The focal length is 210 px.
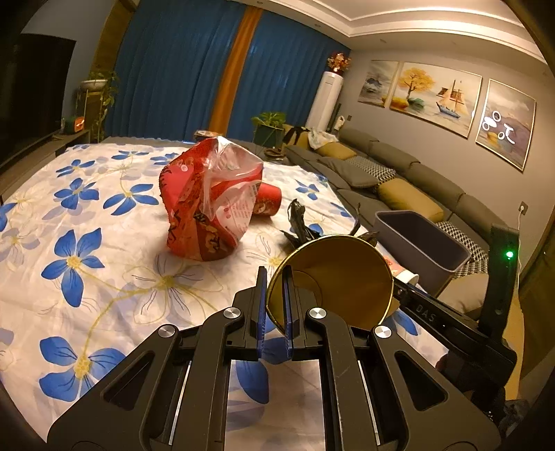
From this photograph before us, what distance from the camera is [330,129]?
3256 mm

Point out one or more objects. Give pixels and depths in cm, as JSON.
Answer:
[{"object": "crumpled red snack bag", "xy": [212, 201], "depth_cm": 19.7}]

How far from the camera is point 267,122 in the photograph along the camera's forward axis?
4.520 feet

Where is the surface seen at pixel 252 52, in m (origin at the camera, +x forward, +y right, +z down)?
(2.413, -0.332, -2.507)

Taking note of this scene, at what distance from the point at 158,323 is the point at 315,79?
378.3 cm

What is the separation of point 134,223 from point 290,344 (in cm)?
26.9

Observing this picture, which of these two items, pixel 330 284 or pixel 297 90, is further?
pixel 297 90

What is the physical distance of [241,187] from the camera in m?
0.22

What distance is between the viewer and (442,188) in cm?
146.5

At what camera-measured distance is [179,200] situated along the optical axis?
7.65 inches

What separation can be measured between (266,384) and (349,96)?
3713 millimetres

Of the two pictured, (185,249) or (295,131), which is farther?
(295,131)

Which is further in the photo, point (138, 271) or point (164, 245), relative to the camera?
point (164, 245)

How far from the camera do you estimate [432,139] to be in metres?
1.69

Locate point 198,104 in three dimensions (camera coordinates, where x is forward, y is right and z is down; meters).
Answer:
(2.633, -1.128, -1.704)

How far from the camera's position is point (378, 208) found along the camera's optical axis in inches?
60.31

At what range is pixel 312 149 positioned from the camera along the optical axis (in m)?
2.68

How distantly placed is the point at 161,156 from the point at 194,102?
2.79 m
